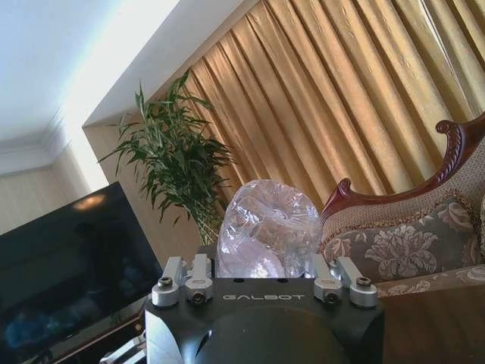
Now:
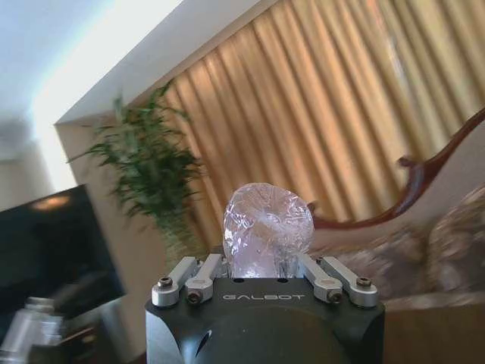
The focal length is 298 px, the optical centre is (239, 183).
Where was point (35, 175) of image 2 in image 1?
[71, 177]
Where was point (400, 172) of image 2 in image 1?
[439, 138]
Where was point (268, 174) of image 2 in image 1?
[296, 153]
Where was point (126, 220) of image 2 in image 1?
[160, 213]
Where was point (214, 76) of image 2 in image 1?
[232, 59]
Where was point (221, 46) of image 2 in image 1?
[235, 28]
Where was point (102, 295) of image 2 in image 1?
[146, 286]
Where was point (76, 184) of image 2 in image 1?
[108, 183]
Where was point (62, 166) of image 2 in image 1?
[94, 166]
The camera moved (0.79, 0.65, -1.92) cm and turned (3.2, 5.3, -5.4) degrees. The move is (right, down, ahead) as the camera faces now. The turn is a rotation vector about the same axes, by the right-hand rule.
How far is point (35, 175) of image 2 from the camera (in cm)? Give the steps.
Same point in image 1: (71, 177)
Lens distortion: small
With the camera's turn undone = (71, 177) rotated by (-3.2, -5.3, 5.4) degrees = (33, 176)
Disparity in x = 33 - 35 = -2 px, too small to triangulate
Estimated depth: about 282.8 cm
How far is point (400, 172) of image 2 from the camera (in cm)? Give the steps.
Same point in image 1: (439, 138)
Lens distortion: small
With the camera's turn undone = (439, 138) rotated by (-3.2, -5.3, 5.4) degrees = (403, 173)
Disparity in x = 403 - 400 = 3 px, too small to triangulate
Estimated depth: about 196.0 cm
